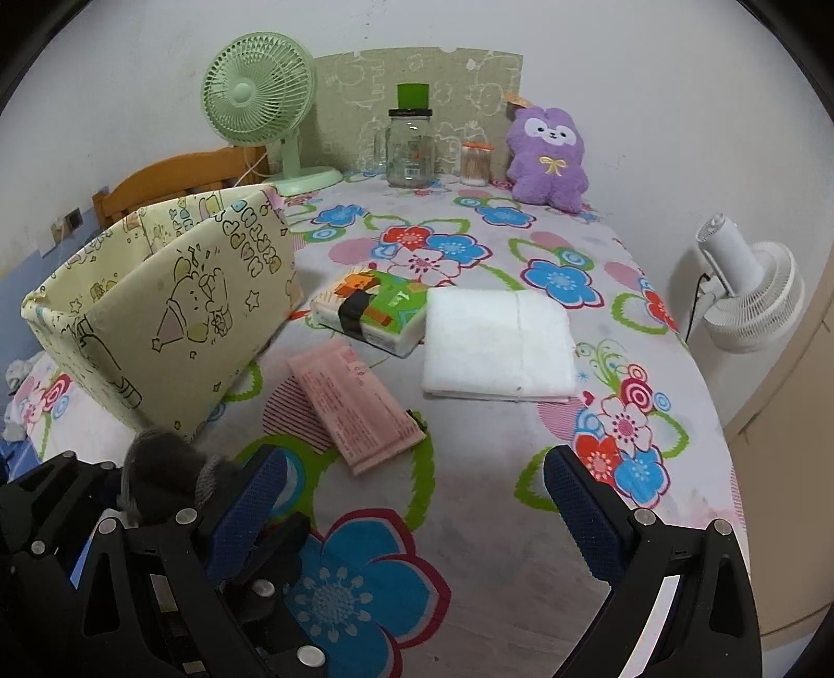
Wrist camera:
<question>will need to grip the pink packet, how wide is it</question>
<answer>3.7 cm</answer>
<question>Depth of the flowery cloth located at column 444, row 561 from the viewer?</question>
<answer>11.2 cm</answer>
<question>Estimate how far from the lens the purple plush toy is.</question>
<answer>40.7 cm</answer>
<question>What's the camera depth reading for the pink packet?</question>
<answer>15.1 cm</answer>
